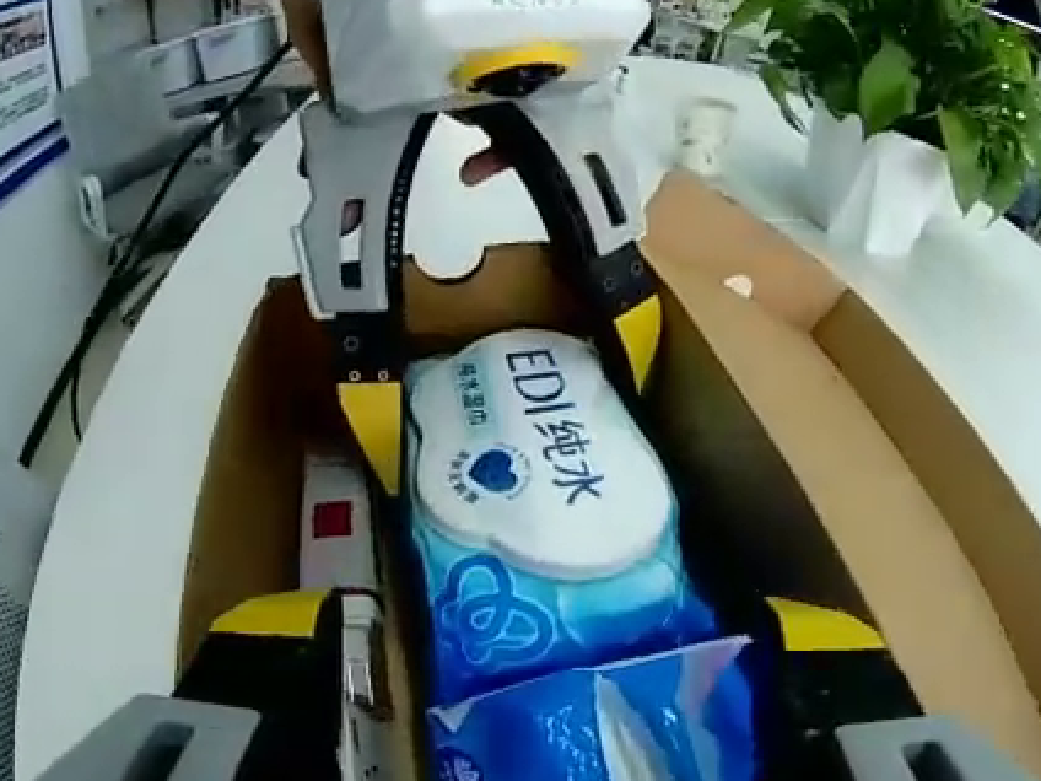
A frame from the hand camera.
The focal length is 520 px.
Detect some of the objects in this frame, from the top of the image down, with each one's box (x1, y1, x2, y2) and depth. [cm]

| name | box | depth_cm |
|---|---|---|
| white box | [194, 15, 277, 81] | 145.3 |
| white box | [137, 37, 201, 96] | 141.9 |
| white cup | [675, 98, 737, 177] | 50.3 |
| white box | [300, 452, 378, 589] | 16.2 |

